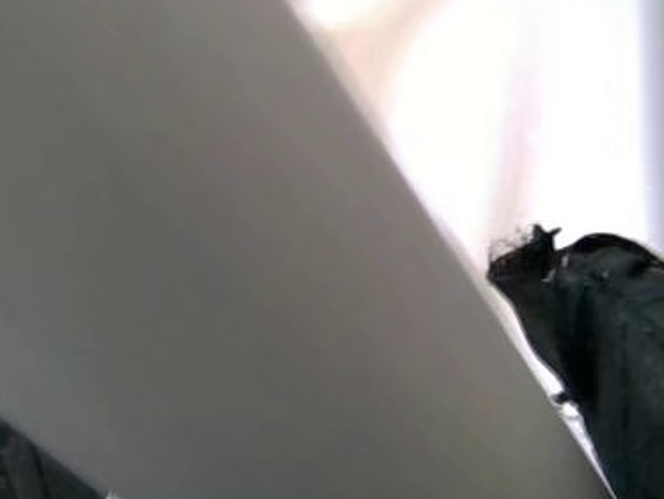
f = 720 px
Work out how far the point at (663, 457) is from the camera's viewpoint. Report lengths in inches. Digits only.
2.8
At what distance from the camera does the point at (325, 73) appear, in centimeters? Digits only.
6.0
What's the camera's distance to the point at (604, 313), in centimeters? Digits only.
8.1
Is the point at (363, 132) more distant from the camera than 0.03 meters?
yes
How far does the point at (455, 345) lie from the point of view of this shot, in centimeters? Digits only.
6.3
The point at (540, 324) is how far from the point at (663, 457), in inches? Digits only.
0.9
